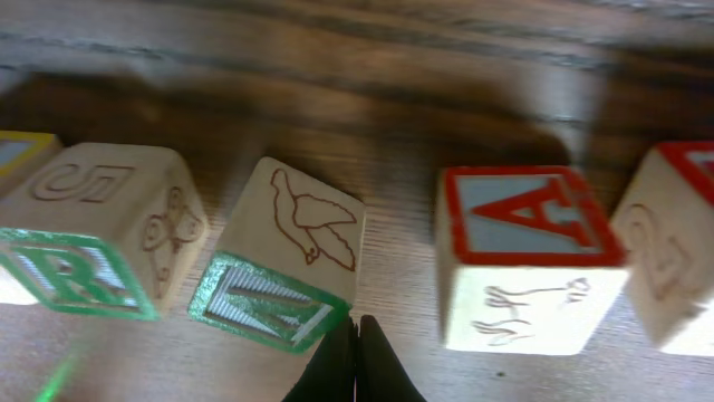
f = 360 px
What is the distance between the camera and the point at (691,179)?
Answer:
6.6 centimetres
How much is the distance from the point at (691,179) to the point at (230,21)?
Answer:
9.0 centimetres
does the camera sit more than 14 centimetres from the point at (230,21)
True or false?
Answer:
false
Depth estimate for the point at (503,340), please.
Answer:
7.5 centimetres
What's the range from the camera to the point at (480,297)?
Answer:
6.7 centimetres
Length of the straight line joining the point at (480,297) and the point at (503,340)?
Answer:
1.6 centimetres
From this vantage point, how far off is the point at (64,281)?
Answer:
7.7 centimetres
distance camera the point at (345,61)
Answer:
7.1 centimetres
